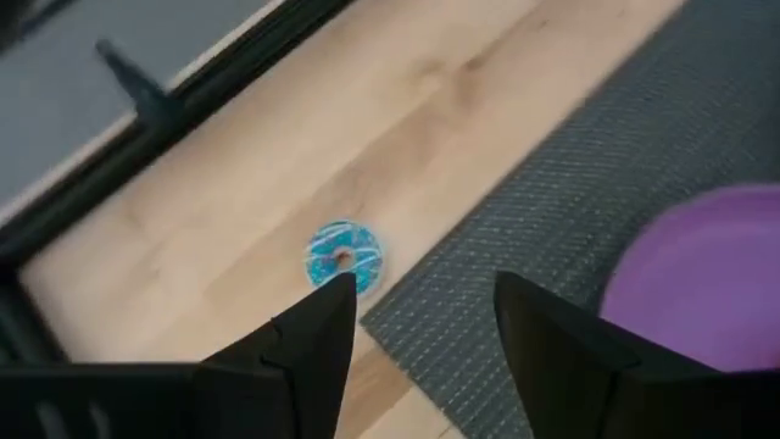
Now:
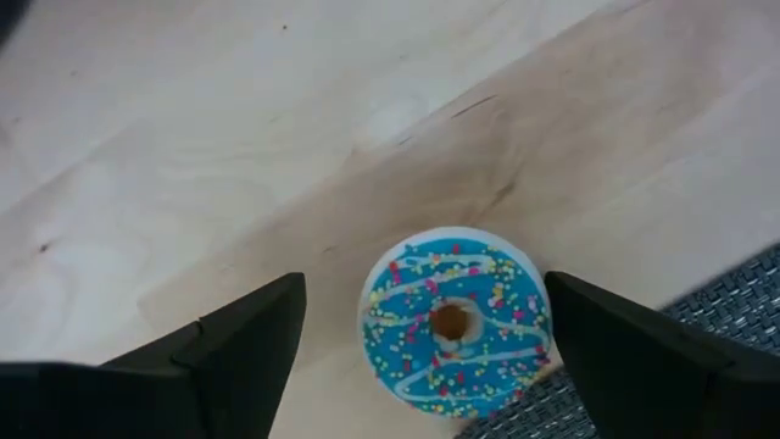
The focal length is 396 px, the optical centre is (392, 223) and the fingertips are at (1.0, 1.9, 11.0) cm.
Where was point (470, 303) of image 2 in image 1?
[347, 245]
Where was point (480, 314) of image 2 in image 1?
[353, 250]
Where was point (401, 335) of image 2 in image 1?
[320, 262]
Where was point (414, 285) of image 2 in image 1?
[323, 240]
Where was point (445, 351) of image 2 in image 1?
[341, 268]
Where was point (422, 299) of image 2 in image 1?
[328, 246]
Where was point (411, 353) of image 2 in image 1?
[325, 269]
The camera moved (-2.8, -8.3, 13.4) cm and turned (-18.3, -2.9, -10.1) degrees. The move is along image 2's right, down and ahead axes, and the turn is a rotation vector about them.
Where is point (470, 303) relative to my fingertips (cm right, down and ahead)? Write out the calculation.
Same point in image 1: (347, 245)
Lens distortion: small
Corrected for the turn = (347, 245) rotated by (18.3, 2.9, 10.1) degrees = (374, 110)
Disparity in y = 110 − 303 = -193 px
Pixels from centre = 110 − 223 = -113 px
Depth = (focal length × move down − pixels from centre × move ahead) / disparity = (396 × (-8.3) − (-113) × 13.4) / (-193) = (-3286.8 − (-1514.2)) / (-193) = -1772.6 / (-193) = 9.2 cm
Right of the camera = (x − centre x) × depth / focal length = (470 − 392) × 9.2 / 396 = 1.8 cm
Down from the camera = (y − centre y) × depth / focal length = (303 − 223) × 9.2 / 396 = 1.9 cm
From the fingertips = (right, down, depth) − fingertips = (1.8, 1.9, 9.2) − (1.0, 1.9, 11.0) = (0.8, 0.0, -1.8) cm
Would closing now pinch that exact spot? yes
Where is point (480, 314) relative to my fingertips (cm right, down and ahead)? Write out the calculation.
Same point in image 1: (353, 250)
Lens distortion: small
Corrected for the turn = (353, 250) rotated by (18.3, 2.9, 10.1) degrees = (379, 116)
Disparity in y = 116 − 314 = -198 px
Pixels from centre = 116 − 223 = -107 px
Depth = (focal length × move down − pixels from centre × move ahead) / disparity = (396 × (-8.3) − (-107) × 13.4) / (-198) = (-3286.8 − (-1433.8)) / (-198) = -1853 / (-198) = 9.4 cm
Right of the camera = (x − centre x) × depth / focal length = (480 − 392) × 9.4 / 396 = 2.1 cm
Down from the camera = (y − centre y) × depth / focal length = (314 − 223) × 9.4 / 396 = 2.2 cm
From the fingertips = (right, down, depth) − fingertips = (2.1, 2.2, 9.4) − (1.0, 1.9, 11.0) = (1.1, 0.3, -1.6) cm
Would closing now pinch that exact spot? yes
